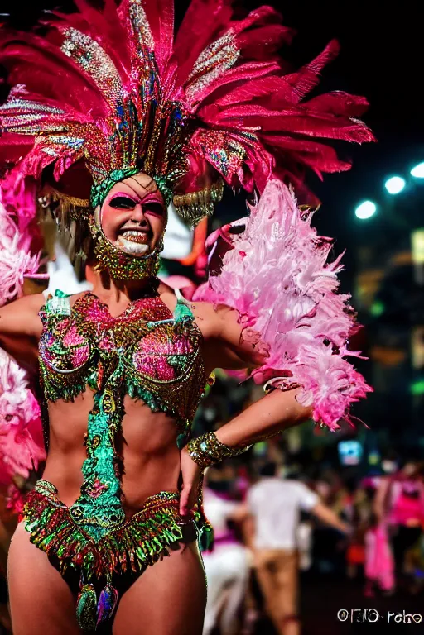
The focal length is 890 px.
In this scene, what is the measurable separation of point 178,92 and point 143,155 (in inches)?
9.3

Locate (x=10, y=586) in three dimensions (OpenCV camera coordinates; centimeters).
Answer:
(-56, 75, 248)

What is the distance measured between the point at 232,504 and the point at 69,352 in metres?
2.93

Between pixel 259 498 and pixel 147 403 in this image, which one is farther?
pixel 259 498

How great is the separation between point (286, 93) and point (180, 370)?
3.06 ft

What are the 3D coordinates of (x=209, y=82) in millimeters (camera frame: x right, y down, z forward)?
(-9, -718, 2707)

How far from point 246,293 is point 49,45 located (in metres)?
0.98

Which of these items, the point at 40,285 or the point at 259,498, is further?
the point at 259,498

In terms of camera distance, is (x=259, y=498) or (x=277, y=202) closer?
(x=277, y=202)

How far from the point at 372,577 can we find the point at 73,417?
5.51 m

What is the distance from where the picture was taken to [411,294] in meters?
9.20

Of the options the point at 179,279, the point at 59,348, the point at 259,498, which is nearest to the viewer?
the point at 59,348

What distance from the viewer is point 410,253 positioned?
9188 millimetres

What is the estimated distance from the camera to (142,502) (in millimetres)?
2475

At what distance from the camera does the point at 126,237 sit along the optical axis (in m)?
2.54

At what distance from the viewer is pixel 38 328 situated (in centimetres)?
263

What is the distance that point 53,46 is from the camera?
8.93 ft

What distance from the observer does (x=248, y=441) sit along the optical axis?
2551 mm

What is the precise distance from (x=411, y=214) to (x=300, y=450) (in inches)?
137

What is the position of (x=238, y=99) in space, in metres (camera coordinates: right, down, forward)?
(0.08, -0.67, 2.72)

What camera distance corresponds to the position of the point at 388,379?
41.0 ft

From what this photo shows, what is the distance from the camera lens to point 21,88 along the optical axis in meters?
2.75

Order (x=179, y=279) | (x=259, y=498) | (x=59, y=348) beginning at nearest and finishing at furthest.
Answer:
(x=59, y=348) < (x=179, y=279) < (x=259, y=498)
